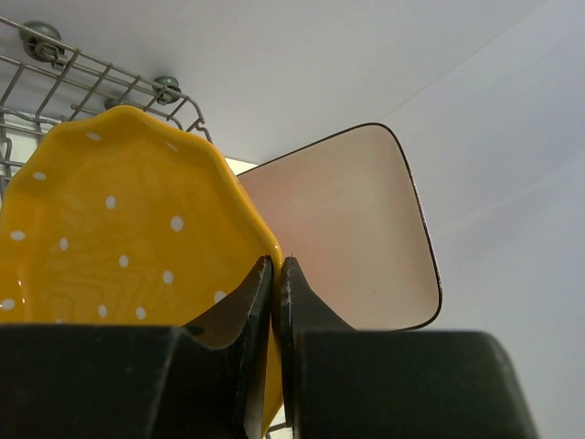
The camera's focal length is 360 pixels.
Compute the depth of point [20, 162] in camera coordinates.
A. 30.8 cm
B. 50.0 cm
A
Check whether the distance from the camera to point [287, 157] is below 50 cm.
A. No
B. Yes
B
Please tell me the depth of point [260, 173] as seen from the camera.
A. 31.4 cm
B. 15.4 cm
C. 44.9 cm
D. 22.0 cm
A
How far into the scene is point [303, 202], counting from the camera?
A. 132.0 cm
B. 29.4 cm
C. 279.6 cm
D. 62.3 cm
B
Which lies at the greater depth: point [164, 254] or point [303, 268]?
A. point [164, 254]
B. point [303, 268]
B
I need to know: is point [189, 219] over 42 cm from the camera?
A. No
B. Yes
A
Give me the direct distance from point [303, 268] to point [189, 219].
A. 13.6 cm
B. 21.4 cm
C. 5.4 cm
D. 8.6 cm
A
